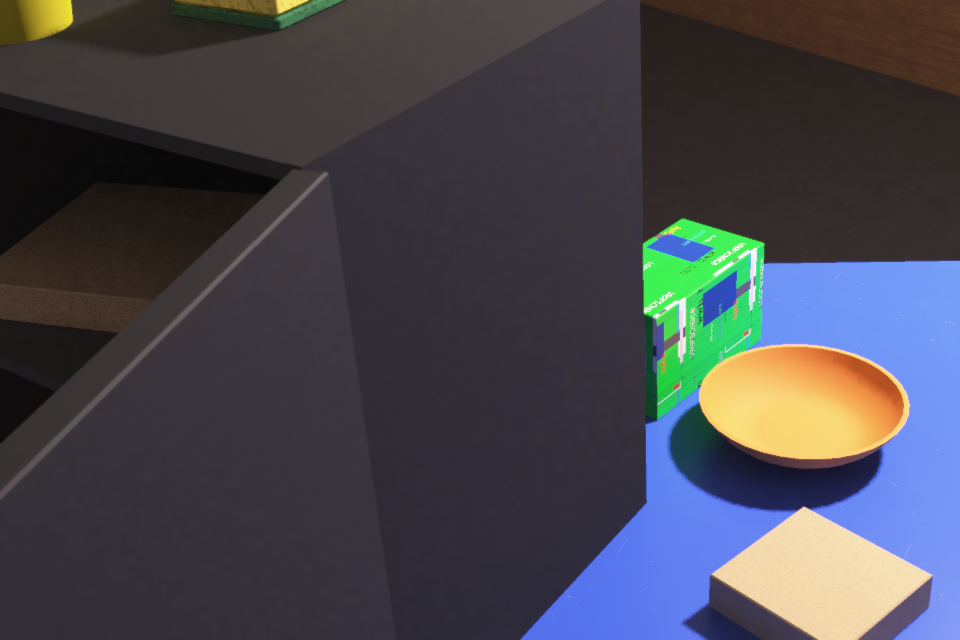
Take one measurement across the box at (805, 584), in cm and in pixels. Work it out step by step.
Physical size ≈ 8.5 cm
Opposite edges: (742, 551), (896, 633)
Size in the image = √((896 − 742)² + (633 − 551)²) = 174 px
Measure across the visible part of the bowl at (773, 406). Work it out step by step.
Physical size ≈ 12.1 cm
Opposite edges: (701, 406), (908, 406)
Size in the image = 908 − 701 = 207 px
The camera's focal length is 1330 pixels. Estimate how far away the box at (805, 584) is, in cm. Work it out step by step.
Depth = focal length × physical size / size in the image = 1330 × 8.5 / 174 = 65.0 cm
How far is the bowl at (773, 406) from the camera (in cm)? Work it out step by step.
Depth = focal length × physical size / size in the image = 1330 × 12.1 / 207 = 77.7 cm
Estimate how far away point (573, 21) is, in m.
0.575
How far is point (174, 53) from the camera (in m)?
0.574
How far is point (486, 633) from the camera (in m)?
0.648
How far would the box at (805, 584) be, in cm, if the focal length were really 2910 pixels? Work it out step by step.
Depth = focal length × physical size / size in the image = 2910 × 8.5 / 174 = 142.2 cm
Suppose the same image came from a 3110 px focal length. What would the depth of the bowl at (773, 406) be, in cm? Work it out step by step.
Depth = focal length × physical size / size in the image = 3110 × 12.1 / 207 = 181.8 cm
